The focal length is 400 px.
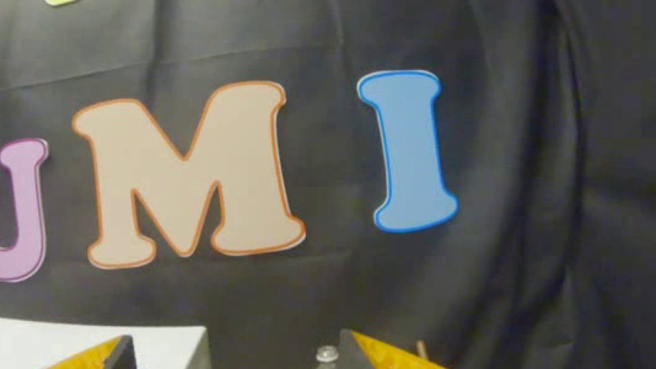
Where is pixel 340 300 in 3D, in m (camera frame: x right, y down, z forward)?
(0.028, 0.215, 0.628)

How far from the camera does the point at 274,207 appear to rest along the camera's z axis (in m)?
0.611

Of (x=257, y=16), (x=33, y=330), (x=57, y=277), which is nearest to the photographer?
(x=33, y=330)

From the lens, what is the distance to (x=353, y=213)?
639 millimetres

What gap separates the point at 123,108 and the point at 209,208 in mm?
242

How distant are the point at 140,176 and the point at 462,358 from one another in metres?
0.703

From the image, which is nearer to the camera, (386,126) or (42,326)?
(42,326)

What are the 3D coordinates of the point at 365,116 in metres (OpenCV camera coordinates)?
(0.066, -0.128, 0.657)

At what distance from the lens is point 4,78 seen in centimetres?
56.6

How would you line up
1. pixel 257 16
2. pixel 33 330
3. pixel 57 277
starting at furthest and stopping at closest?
pixel 257 16, pixel 57 277, pixel 33 330

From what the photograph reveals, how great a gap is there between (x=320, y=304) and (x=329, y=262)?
0.080 m

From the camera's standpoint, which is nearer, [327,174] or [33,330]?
[33,330]

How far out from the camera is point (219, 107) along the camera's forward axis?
2.001 feet

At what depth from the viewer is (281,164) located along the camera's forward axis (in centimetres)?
62.1

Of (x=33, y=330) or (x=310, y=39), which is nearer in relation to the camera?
(x=33, y=330)

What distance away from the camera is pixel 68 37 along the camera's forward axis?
594 mm

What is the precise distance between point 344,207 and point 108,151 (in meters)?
0.403

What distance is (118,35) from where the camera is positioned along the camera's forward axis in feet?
1.993

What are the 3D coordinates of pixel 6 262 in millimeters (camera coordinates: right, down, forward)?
(-578, 174, 536)

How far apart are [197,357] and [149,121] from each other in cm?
42.3

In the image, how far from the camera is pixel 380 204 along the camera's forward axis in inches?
25.60

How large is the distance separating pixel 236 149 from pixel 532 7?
76.3 centimetres

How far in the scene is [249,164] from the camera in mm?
609
